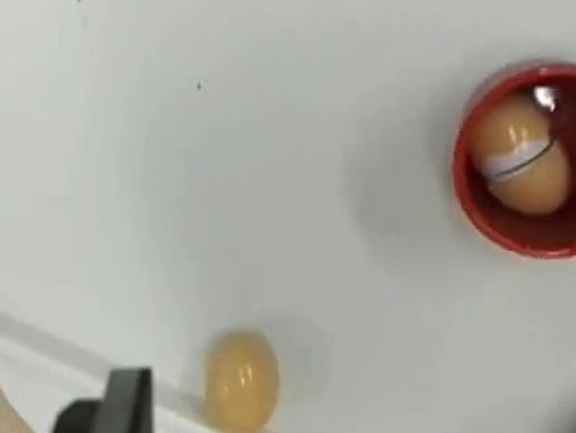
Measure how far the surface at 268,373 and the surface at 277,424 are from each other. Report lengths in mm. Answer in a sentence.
In the real scene, the surface at 268,373 and the surface at 277,424 are separated by 61 millimeters, point to point.
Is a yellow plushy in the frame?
nope
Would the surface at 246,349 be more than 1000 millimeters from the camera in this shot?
nope
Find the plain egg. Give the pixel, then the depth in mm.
241,384, 564 millimeters
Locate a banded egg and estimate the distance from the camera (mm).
523,159, 497 millimeters
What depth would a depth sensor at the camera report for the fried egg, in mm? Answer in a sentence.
I don't see a fried egg.
